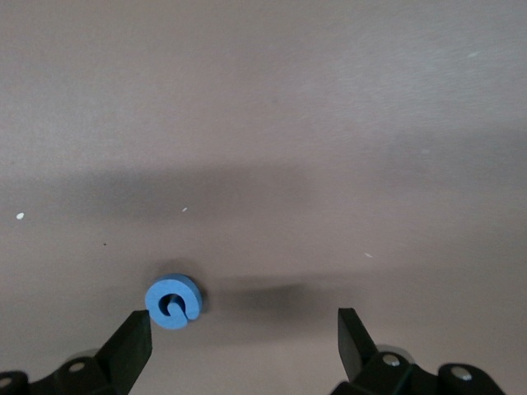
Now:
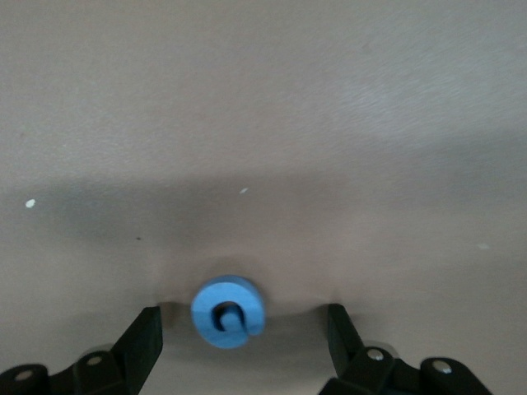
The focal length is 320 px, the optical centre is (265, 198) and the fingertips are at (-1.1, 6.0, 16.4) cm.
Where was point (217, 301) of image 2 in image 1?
[163, 293]
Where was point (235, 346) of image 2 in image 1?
[178, 327]
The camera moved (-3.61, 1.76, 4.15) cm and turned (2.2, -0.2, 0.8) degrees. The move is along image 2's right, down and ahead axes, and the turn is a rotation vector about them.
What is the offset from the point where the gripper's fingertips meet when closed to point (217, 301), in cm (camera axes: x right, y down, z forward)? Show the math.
Match in image 1: (163, 293)
Lens distortion: small
With the camera's turn undone = (163, 293) rotated by (-2.2, 0.2, -0.8) degrees = (164, 308)
Shift in x = 164 - 217 = -53 px
Pixels from centre = 164 - 265 = -101 px
Depth = (focal length · move right - pixels from centre · move ahead) / shift = (320 · (-3.61) - (-101) · 4.15) / (-53) = (-1155.2 - (-419.15)) / (-53) = -736.05 / (-53) = 13.9 cm
Right of the camera = (x - centre x) · depth / focal length = (217 - 265) · 13.9 / 320 = -2.1 cm
Down from the camera = (y - centre y) · depth / focal length = (301 - 198) · 13.9 / 320 = 4.5 cm
From the fingertips = (right, down, depth) - fingertips = (-2.1, 4.5, 13.9) - (-1.1, 6.0, 16.4) = (-1.0, -1.5, -2.5) cm
Would the fingertips close on that exact spot? maybe
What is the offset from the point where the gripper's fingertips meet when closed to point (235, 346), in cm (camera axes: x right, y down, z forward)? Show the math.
Match in image 1: (178, 327)
Lens distortion: small
With the camera's turn undone = (178, 327) rotated by (-2.2, 0.2, -0.8) degrees = (180, 343)
Shift in x = 180 - 235 = -55 px
Pixels from centre = 180 - 265 = -85 px
Depth = (focal length · move right - pixels from centre · move ahead) / shift = (320 · (-3.61) - (-85) · 4.15) / (-55) = (-1155.2 - (-352.75)) / (-55) = -802.45 / (-55) = 14.6 cm
Right of the camera = (x - centre x) · depth / focal length = (235 - 265) · 14.6 / 320 = -1.4 cm
Down from the camera = (y - centre y) · depth / focal length = (346 - 198) · 14.6 / 320 = 6.8 cm
From the fingertips = (right, down, depth) - fingertips = (-1.4, 6.8, 14.6) - (-1.1, 6.0, 16.4) = (-0.3, 0.8, -1.8) cm
Would the fingertips close on that exact spot? yes
